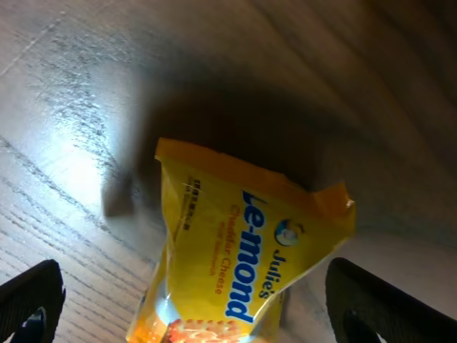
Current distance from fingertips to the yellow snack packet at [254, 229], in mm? approx. 28 mm
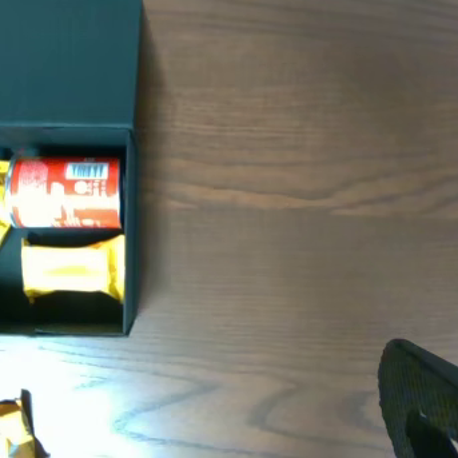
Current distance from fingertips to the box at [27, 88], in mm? approx. 360 mm
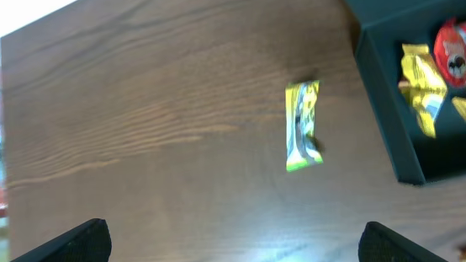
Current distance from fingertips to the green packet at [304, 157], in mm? approx. 277 mm
